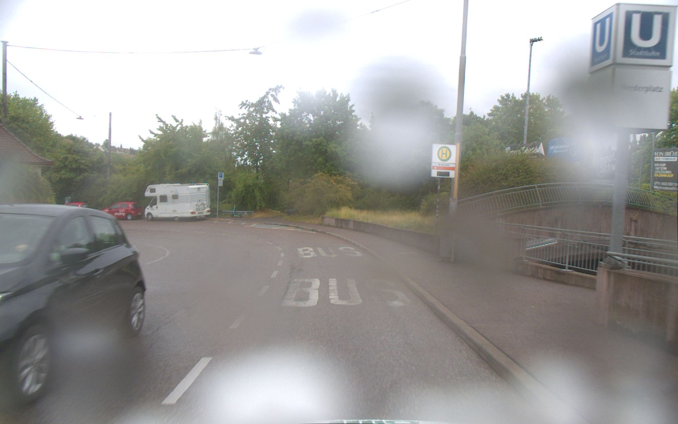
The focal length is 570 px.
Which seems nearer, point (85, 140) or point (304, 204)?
point (304, 204)

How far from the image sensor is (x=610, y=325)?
24.5 ft

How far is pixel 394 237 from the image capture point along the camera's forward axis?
25442mm

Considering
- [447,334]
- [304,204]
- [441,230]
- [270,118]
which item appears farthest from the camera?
[270,118]

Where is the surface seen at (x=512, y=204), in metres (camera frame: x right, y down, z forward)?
(6.04, -0.13, 20.44)

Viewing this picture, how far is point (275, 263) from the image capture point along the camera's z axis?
16910 mm

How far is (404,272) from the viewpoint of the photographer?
14.0m

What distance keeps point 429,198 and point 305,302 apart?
38.4 meters

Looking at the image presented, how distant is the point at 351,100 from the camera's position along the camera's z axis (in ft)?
157

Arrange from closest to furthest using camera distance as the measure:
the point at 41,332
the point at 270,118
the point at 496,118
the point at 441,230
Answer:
the point at 41,332
the point at 441,230
the point at 270,118
the point at 496,118

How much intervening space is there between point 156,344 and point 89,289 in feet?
4.63

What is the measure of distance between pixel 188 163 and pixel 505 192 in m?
38.3

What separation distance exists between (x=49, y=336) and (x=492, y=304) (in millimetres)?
6522

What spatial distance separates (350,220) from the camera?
33.7 m

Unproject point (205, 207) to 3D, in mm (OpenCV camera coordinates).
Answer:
(-11585, -76, 47544)

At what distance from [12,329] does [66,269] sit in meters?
1.16

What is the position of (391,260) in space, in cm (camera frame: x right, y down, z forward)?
(139, 146, 1676)

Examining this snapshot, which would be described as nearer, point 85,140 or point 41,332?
point 41,332

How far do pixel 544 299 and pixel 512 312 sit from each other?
150cm

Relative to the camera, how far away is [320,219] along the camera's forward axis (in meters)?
40.4

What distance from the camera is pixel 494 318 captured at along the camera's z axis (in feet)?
26.1

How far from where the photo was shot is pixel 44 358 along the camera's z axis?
4.71 m

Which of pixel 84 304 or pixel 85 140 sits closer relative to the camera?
pixel 84 304
